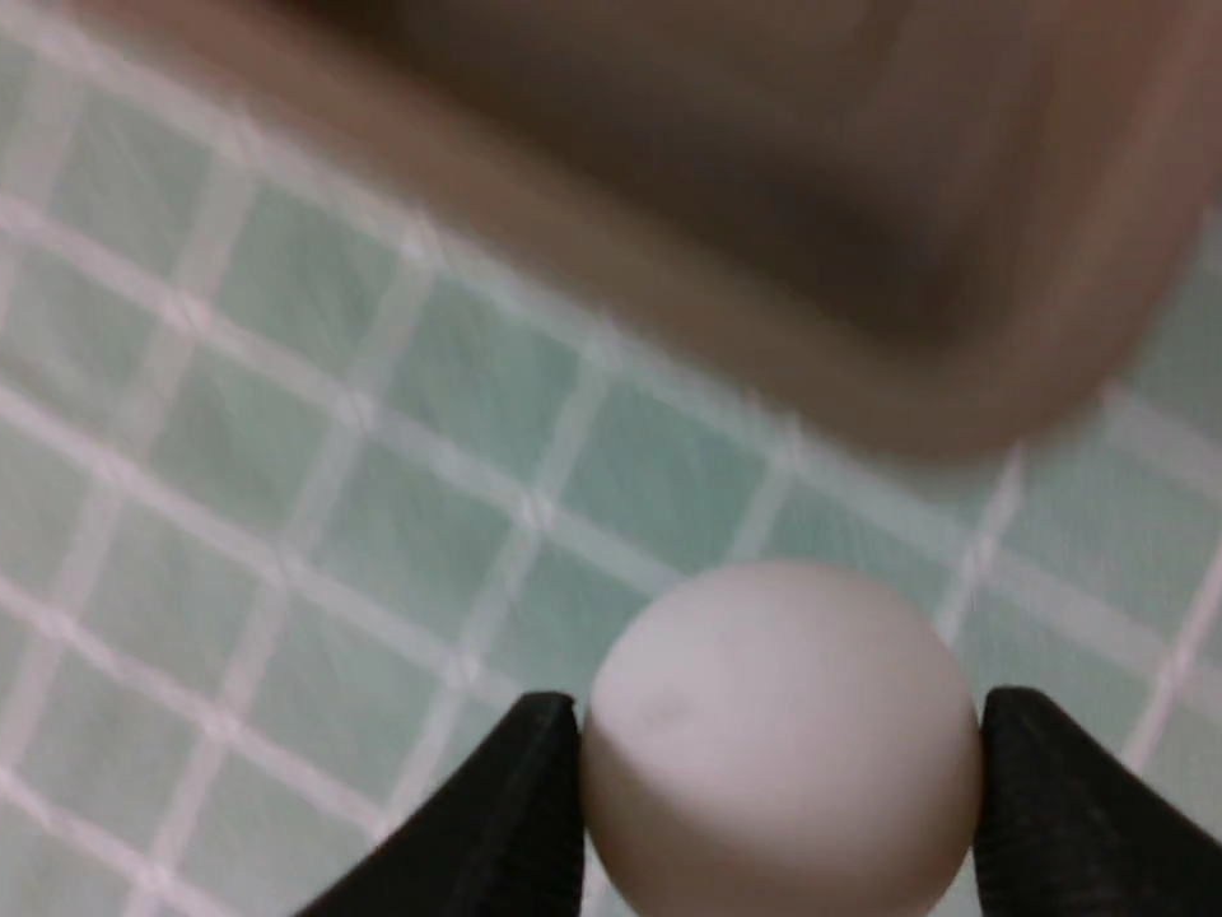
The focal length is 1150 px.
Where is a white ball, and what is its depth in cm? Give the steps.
Position in the image: (779, 753)
Edges: (583, 739), (978, 739)
Size in the image = 978 − 583 = 395 px
True size ≈ 3.7 cm
Depth = focal length × true size / size in the image = 1150 × 3.7 / 395 = 10.8 cm
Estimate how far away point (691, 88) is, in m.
0.260
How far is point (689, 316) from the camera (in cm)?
17.8
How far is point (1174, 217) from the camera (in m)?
0.167
